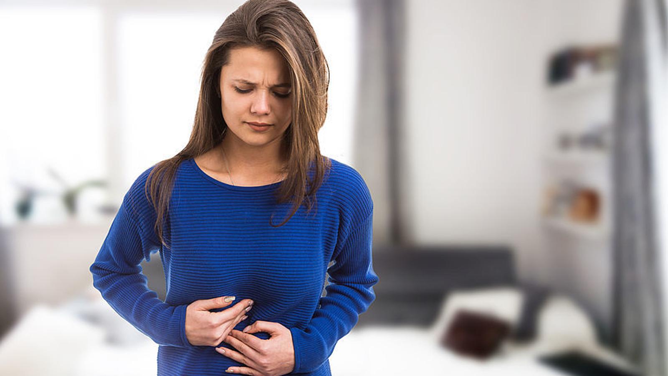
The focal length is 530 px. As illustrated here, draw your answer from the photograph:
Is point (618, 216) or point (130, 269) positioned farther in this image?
point (618, 216)

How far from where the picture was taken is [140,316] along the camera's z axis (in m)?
0.63

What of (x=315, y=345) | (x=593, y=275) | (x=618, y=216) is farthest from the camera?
(x=593, y=275)

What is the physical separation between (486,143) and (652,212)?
71 cm

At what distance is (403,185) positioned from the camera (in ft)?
6.78

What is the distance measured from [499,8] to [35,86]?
176 cm

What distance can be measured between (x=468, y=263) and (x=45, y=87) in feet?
5.66

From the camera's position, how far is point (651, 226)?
61.6 inches

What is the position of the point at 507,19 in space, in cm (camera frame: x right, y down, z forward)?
(68, -66, 209)

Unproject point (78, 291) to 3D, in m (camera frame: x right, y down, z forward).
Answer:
(-0.94, 0.38, 1.95)

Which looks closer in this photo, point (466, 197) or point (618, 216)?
point (618, 216)

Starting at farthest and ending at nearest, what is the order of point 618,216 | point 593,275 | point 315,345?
1. point 593,275
2. point 618,216
3. point 315,345

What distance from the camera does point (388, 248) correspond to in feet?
6.74

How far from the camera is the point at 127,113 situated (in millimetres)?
1932

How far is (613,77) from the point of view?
1.68 meters

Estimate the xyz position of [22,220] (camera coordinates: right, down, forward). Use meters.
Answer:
(-1.15, 0.12, 1.95)

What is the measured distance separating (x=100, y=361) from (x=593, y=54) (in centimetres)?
200

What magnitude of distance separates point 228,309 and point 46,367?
1.32 meters

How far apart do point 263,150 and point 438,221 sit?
5.17ft

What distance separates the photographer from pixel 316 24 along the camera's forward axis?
1988 millimetres

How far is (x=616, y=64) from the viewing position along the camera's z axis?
167 cm

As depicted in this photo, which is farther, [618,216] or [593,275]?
[593,275]

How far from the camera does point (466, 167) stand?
213cm
